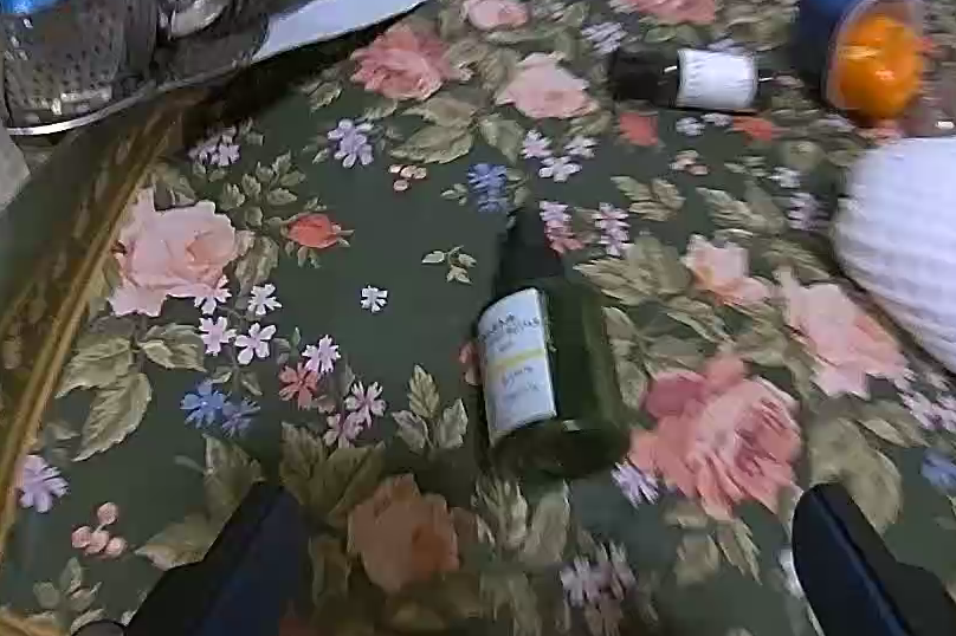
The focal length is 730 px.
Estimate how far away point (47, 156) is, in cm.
22.2
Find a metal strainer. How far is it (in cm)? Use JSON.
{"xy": [96, 14], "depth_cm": 22.1}
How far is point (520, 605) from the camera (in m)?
0.199
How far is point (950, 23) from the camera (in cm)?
43.6
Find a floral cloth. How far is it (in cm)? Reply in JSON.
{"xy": [333, 251], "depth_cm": 26.1}
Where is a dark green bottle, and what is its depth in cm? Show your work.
Position in the image: (546, 357)
Opposite edges: (479, 356), (605, 329)
Apparent span = √((605 - 479)² + (356 - 329)²) = 129 px
Physical span ≈ 4.0 cm
Distance = focal length · physical span / apparent span = 730 · 4.0 / 129 = 22.6 cm
